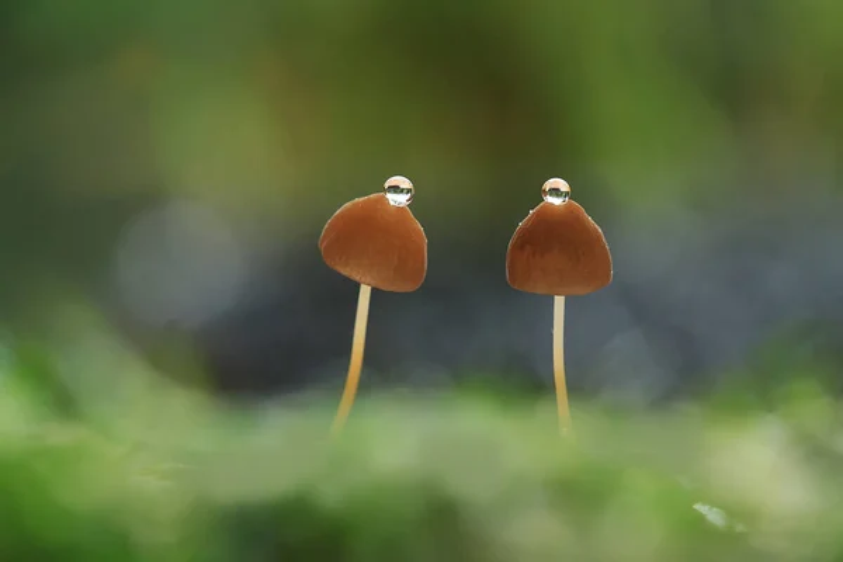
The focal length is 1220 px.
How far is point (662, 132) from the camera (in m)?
0.12
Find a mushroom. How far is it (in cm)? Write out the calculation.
Position in the image: (375, 260)
Edge pixels: (336, 432), (389, 179)
Size in pixels = sqrt((389 - 336)**2 + (432 - 179)**2) = 258 px
Actual size ~ 2.2 cm
Distance = focal length * actual size / size in pixels = 1220 * 2.2 / 258 = 10.4 cm
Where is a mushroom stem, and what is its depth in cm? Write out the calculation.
Position in the image: (354, 358)
Edge pixels: (337, 432), (368, 285)
Size in pixels = sqrt((368 - 337)**2 + (432 - 285)**2) = 150 px
Actual size ~ 1.3 cm
Distance = focal length * actual size / size in pixels = 1220 * 1.3 / 150 = 10.6 cm
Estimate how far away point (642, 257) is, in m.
0.13
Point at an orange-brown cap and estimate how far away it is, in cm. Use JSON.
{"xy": [558, 250], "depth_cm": 10.3}
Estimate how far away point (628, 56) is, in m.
0.12
